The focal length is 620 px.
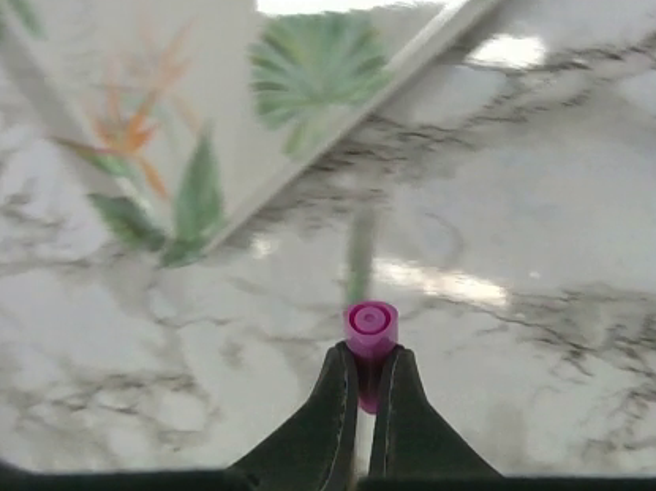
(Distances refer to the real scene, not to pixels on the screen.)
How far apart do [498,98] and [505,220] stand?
0.051 meters

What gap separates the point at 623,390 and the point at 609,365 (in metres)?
0.013

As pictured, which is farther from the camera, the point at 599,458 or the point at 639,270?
the point at 599,458

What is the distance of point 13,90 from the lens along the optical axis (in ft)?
1.209

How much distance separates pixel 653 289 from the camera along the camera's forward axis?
241 millimetres

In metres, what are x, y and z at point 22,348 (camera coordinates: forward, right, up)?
(0.435, -0.202, -0.069)

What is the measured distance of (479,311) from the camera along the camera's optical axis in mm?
278

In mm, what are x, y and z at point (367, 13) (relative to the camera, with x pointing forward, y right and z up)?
(270, 17, 99)

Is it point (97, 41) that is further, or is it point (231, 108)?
point (97, 41)

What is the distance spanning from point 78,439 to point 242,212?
0.224 m

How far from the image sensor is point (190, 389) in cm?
37.2

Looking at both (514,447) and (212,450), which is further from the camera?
(212,450)

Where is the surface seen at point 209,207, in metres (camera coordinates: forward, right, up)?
(0.333, -0.060, 0.019)

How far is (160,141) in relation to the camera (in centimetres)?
33.7

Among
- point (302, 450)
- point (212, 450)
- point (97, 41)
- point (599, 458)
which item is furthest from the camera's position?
point (212, 450)

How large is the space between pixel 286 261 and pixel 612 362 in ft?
0.538

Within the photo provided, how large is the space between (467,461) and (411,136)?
0.698 feet

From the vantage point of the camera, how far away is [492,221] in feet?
0.877

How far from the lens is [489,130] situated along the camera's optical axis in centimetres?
26.0

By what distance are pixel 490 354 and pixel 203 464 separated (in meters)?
0.200

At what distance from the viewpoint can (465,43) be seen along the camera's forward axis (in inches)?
10.14

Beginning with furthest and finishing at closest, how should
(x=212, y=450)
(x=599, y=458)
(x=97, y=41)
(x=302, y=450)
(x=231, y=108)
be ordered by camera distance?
(x=212, y=450) → (x=97, y=41) → (x=231, y=108) → (x=599, y=458) → (x=302, y=450)

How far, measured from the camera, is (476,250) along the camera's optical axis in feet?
0.897
